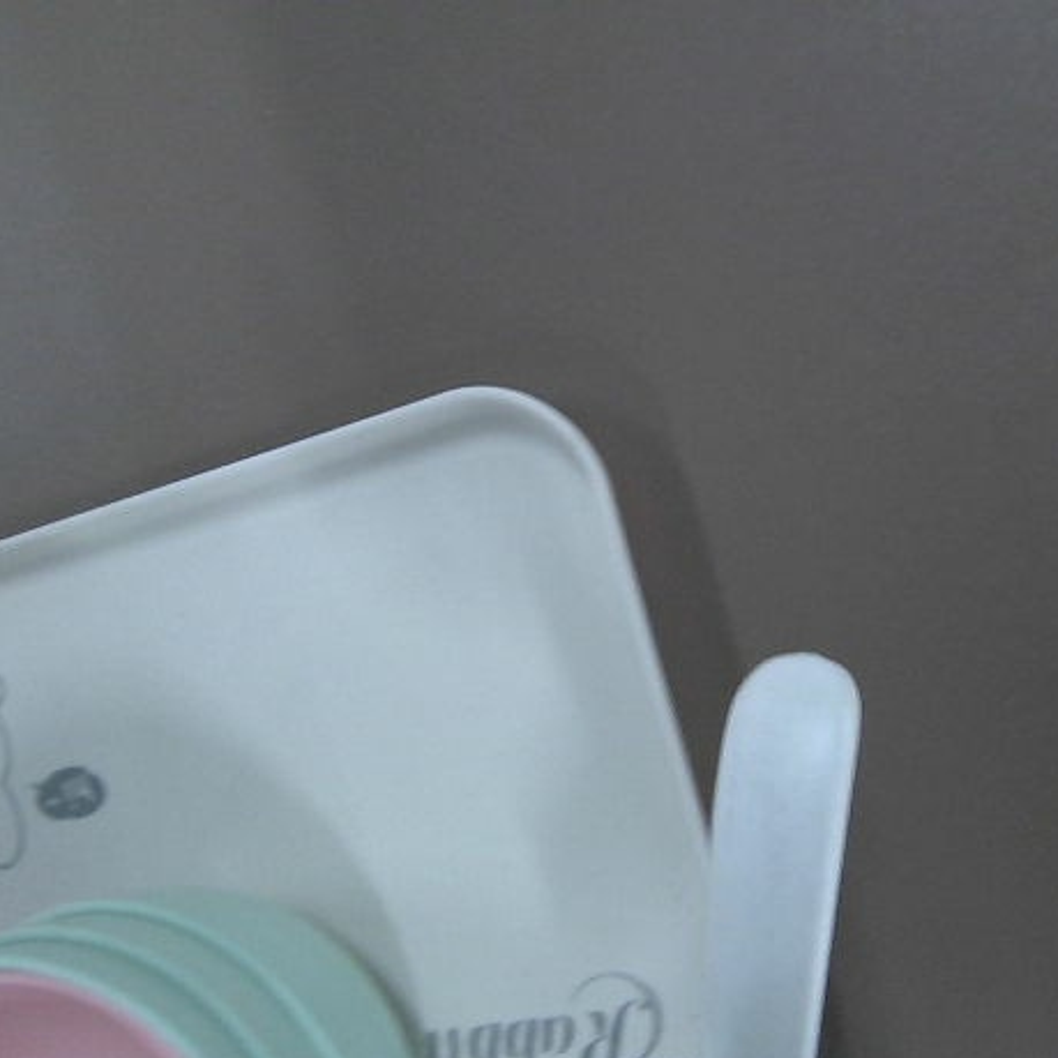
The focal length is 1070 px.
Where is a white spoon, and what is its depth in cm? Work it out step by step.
Position in the image: (787, 771)
Endpoints: (711, 874), (836, 891)
Apparent span = √((836 - 711)² + (891 - 874)²) = 126 px
Real span ≈ 1.4 cm
Depth = focal length · real span / apparent span = 1070 · 1.4 / 126 = 11.9 cm
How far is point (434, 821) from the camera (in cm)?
29.0
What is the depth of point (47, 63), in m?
0.31
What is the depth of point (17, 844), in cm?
33.8
